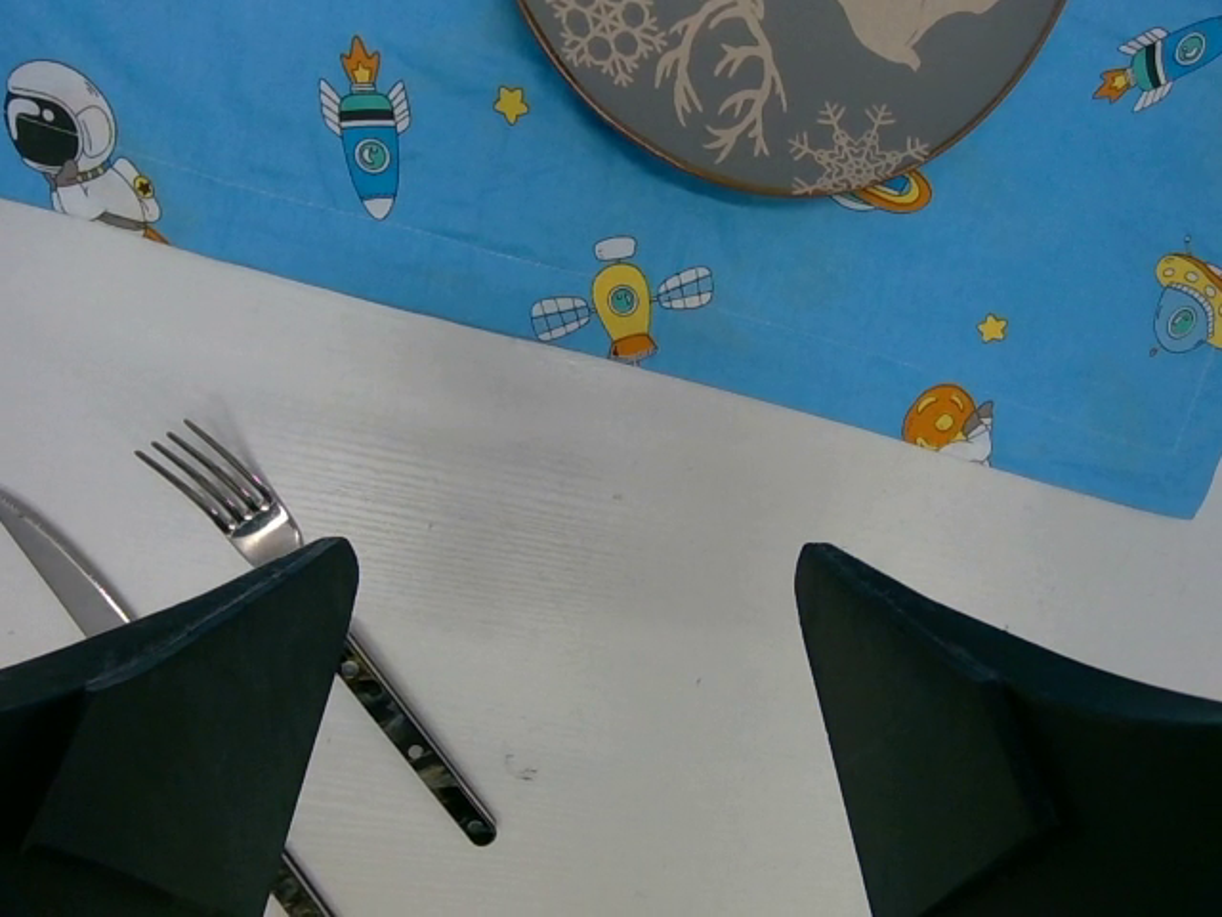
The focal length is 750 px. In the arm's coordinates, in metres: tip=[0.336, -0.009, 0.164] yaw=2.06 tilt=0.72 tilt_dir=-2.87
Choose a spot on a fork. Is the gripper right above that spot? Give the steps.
Fork: at (231, 501)
Where the gripper would land: (521, 445)
Offset right in the picture ≈ -0.109 m
Offset up in the picture ≈ -0.019 m
Picture right, in the arm's axes = (cos(yaw), sin(yaw)) = (cos(2.06), sin(2.06)) = (-0.470, 0.883)
Picture up, in the arm's axes = (-sin(yaw), cos(yaw)) = (-0.883, -0.470)
Move = offset right × picture right + offset up × picture up = -0.109 × (-0.470, 0.883) + (-0.019) × (-0.883, -0.470) = (0.068, -0.087) m
New position = tip + move = (0.336, -0.009) + (0.068, -0.087) = (0.404, -0.096) m
Distance to move = √(0.068² + (-0.087)²) = 0.110 m
Lined up (within 0.02 m)? 0.110 ≥ 0.02, so no
